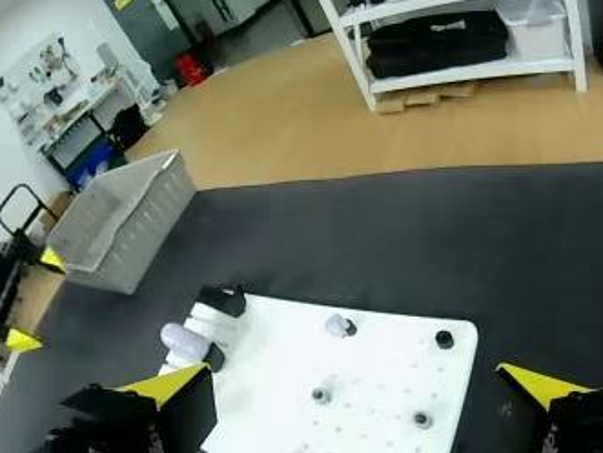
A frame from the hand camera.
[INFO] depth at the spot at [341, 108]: 230.4 centimetres
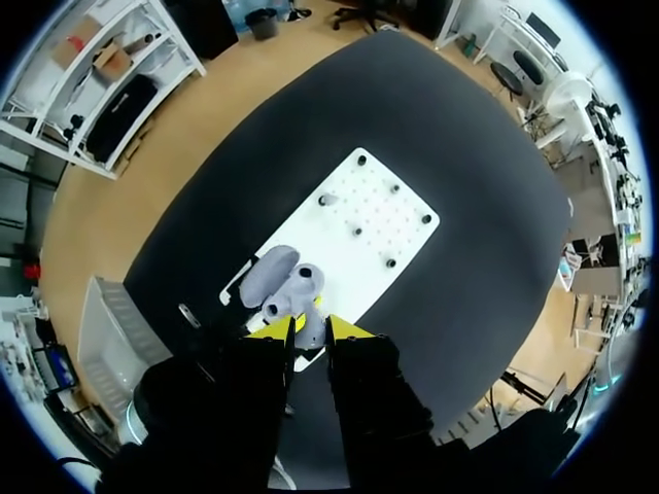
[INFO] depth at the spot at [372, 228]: 28.0 centimetres
